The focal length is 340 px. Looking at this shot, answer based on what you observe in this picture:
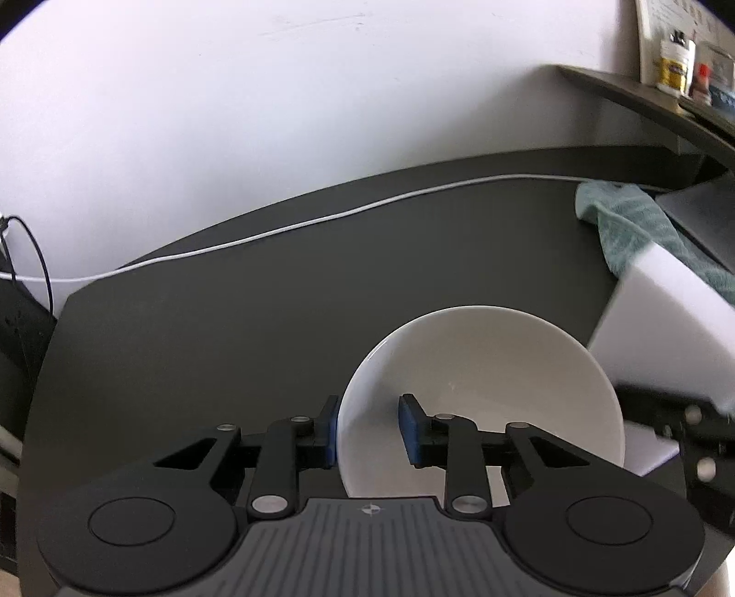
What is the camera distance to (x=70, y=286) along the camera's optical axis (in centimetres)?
41.9

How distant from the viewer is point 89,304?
0.366 meters

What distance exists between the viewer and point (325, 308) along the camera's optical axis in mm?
300

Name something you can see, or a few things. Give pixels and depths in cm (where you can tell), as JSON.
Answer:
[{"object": "white bowl", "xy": [483, 394]}, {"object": "dark table", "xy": [229, 321], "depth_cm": 30.4}, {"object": "sponge", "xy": [662, 331]}, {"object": "white cable", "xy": [321, 220]}]

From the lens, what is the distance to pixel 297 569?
45 millimetres

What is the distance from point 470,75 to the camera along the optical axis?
0.407 m

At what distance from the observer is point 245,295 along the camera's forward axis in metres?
0.324

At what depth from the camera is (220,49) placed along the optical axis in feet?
1.007

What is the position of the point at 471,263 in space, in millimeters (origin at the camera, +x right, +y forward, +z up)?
(94, 313, 58)

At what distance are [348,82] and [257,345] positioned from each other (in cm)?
35.2

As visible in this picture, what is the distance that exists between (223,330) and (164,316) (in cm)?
8.1

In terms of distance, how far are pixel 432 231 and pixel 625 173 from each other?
375 mm

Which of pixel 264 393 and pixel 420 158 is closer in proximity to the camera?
pixel 264 393

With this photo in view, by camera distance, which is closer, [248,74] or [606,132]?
[248,74]

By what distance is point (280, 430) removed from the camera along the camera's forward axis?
9.9cm

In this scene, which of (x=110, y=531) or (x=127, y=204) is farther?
(x=127, y=204)

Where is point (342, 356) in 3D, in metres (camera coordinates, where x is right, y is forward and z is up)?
(-0.018, 0.265, -0.022)

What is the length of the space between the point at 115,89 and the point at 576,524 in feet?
1.733
